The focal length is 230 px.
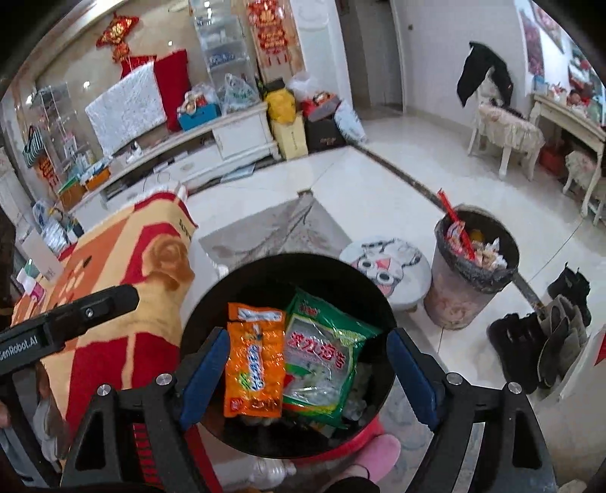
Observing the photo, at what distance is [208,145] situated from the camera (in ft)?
4.955

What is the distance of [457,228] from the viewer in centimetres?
51.2

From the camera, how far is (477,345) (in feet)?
1.828

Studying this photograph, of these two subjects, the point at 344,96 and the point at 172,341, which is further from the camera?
the point at 344,96

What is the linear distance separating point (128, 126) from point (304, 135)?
60.55 inches

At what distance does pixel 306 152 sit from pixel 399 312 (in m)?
1.469

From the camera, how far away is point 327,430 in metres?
0.230

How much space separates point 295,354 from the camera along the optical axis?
235mm

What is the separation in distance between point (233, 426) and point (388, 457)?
1.441 feet

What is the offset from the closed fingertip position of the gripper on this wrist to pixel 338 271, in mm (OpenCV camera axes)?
(35, -34, 117)

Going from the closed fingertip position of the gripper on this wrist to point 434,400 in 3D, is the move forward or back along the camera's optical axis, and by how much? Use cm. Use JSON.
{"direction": "back", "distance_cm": 6.7}

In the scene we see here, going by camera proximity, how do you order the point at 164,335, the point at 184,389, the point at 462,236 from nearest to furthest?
the point at 184,389, the point at 164,335, the point at 462,236

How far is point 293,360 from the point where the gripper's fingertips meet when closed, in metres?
0.119

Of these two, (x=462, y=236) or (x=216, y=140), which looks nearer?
(x=462, y=236)

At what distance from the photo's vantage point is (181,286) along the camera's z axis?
0.285 m

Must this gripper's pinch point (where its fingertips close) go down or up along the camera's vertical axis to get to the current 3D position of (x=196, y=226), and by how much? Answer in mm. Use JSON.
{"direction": "up", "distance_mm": 135}

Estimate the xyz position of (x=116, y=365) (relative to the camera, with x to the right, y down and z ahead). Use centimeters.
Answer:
(-20.1, 10.2, 17.3)

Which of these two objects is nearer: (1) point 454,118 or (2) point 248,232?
(2) point 248,232

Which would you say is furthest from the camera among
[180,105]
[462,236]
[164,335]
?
[180,105]

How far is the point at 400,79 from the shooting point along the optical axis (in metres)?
2.162

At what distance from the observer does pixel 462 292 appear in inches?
18.95

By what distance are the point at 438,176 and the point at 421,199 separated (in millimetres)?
343

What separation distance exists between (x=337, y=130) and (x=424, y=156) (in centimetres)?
71.1

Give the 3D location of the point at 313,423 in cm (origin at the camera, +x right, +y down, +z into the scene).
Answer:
(1.1, 18.5, 23.7)

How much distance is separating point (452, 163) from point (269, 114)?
1.388 m

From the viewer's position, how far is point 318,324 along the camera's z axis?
0.244 meters

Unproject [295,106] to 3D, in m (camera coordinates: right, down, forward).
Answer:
(-0.073, -1.257, 1.490)
